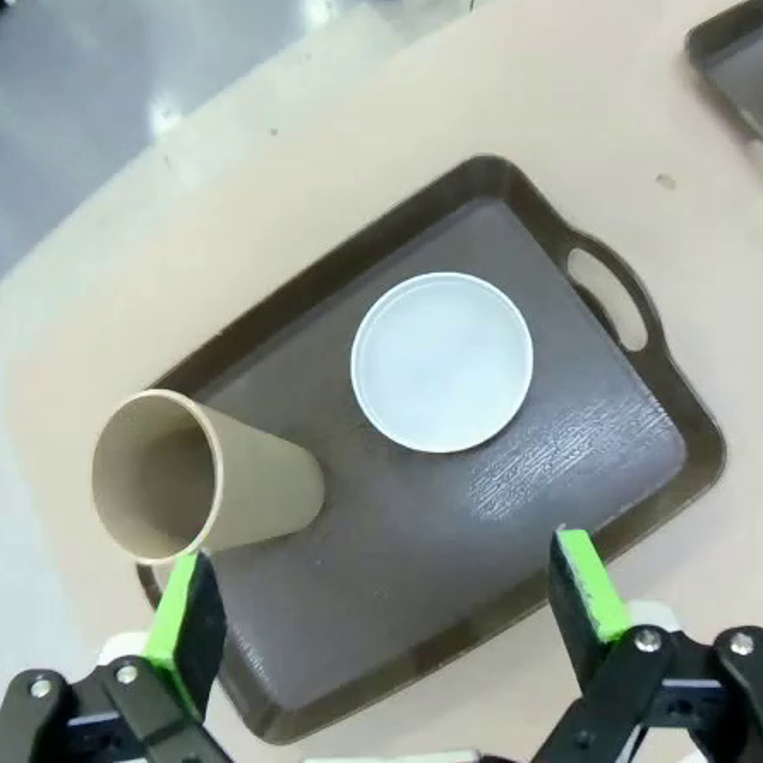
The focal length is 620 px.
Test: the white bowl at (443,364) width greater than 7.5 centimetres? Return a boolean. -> True
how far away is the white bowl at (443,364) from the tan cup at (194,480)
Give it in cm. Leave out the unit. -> 18.3
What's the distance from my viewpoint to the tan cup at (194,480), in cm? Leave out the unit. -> 37.9
